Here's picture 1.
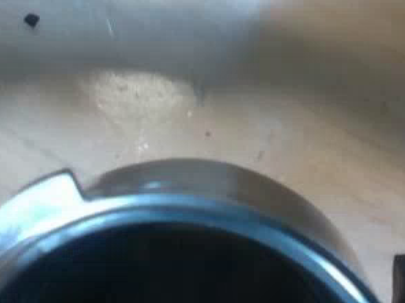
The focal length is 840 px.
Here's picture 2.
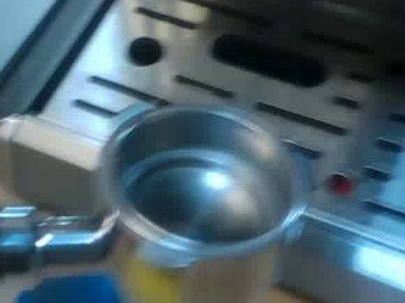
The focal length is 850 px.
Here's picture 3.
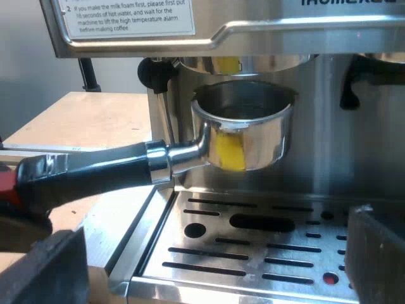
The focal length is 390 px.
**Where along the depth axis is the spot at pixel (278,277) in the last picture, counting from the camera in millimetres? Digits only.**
285

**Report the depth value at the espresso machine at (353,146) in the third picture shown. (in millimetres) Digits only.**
325

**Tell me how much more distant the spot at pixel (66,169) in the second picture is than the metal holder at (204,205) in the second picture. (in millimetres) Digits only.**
123

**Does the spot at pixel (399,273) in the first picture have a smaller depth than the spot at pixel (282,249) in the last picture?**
yes

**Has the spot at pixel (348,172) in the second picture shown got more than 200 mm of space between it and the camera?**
yes

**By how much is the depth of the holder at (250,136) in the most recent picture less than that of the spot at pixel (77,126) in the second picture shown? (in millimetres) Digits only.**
179

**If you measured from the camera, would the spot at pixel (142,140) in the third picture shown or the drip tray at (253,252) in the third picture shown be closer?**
drip tray at (253,252) in the third picture shown

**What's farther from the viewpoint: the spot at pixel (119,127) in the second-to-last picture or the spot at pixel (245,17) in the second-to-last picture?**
spot at pixel (245,17) in the second-to-last picture

